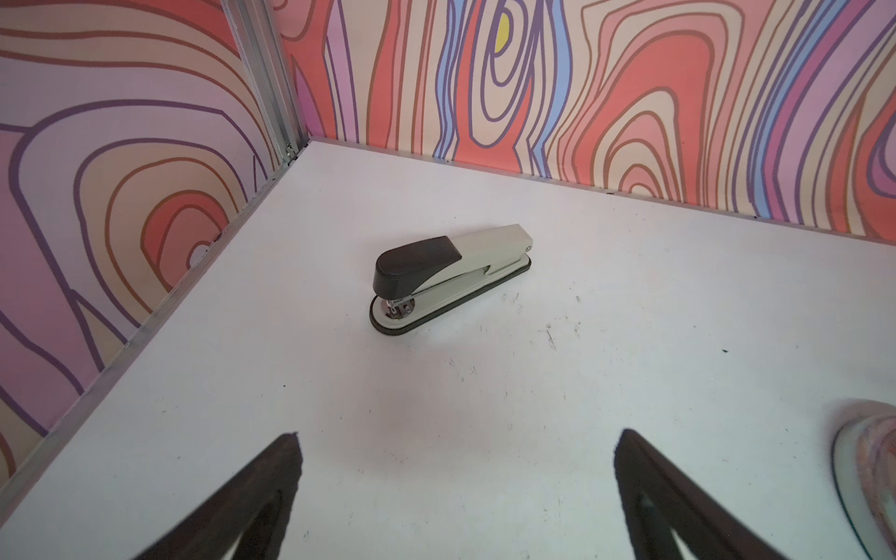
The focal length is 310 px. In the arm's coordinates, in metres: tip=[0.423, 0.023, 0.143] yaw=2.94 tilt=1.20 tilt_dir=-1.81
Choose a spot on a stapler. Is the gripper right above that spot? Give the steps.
Stapler: pixel (451, 271)
Where the gripper would land: (429, 515)
Error right in the image ≈ 0.010 m
Error up in the image ≈ 0.140 m
Image right, in the arm's axes = (cos(yaw), sin(yaw)) = (cos(2.94), sin(2.94)) = (-0.980, 0.200)
Image up, in the arm's axes = (-sin(yaw), cos(yaw)) = (-0.200, -0.980)
Move = error right × image right + error up × image up = 0.010 × (-0.980, 0.200) + 0.140 × (-0.200, -0.980) = (-0.038, -0.135) m
Target = tip + move = (0.423, 0.023) + (-0.038, -0.135) = (0.385, -0.112) m
Distance to move = √((-0.038)² + (-0.135)²) = 0.140 m
Lined up (within 0.02 m)? 0.140 ≥ 0.02, so no
